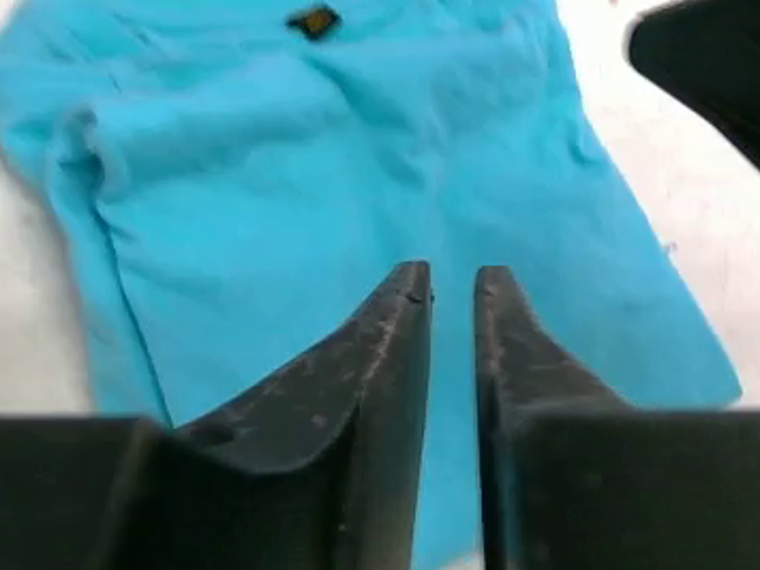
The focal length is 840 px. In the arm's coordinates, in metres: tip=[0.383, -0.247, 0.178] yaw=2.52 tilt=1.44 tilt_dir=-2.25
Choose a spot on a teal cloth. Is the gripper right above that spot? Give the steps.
Teal cloth: pixel (238, 170)
Going straight down, the gripper lands at: (278, 471)
Gap right in the picture ≈ -0.031 m
Gap up in the picture ≈ 0.093 m
Picture right, in the arm's axes = (cos(yaw), sin(yaw)) = (cos(2.52), sin(2.52)) = (-0.813, 0.582)
Picture up, in the arm's axes = (-sin(yaw), cos(yaw)) = (-0.582, -0.813)
Move = gap right × picture right + gap up × picture up = -0.031 × (-0.813, 0.582) + 0.093 × (-0.582, -0.813) = (-0.029, -0.094) m
Target = tip + move = (0.383, -0.247) + (-0.029, -0.094) = (0.354, -0.341) m
Length of the move = √((-0.029)² + (-0.094)²) = 0.098 m
Lined up (within 0.02 m)? 0.098 ≥ 0.02, so no
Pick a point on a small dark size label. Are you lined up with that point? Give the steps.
Small dark size label: pixel (315, 20)
Going straight down, the gripper lands at: (278, 471)
Gap right in the picture ≈ -0.012 m (measured in the arm's xy plane; from this camera angle, the point appears right of the landing spot)
Gap up in the picture ≈ 0.180 m
Picture right, in the arm's axes = (cos(yaw), sin(yaw)) = (cos(2.52), sin(2.52)) = (-0.813, 0.582)
Picture up, in the arm's axes = (-sin(yaw), cos(yaw)) = (-0.582, -0.813)
Move = gap right × picture right + gap up × picture up = -0.012 × (-0.813, 0.582) + 0.180 × (-0.582, -0.813) = (-0.095, -0.153) m
Target = tip + move = (0.383, -0.247) + (-0.095, -0.153) = (0.288, -0.400) m
Length of the move = √((-0.095)² + (-0.153)²) = 0.180 m
Lined up (within 0.02 m)? 0.180 ≥ 0.02, so no
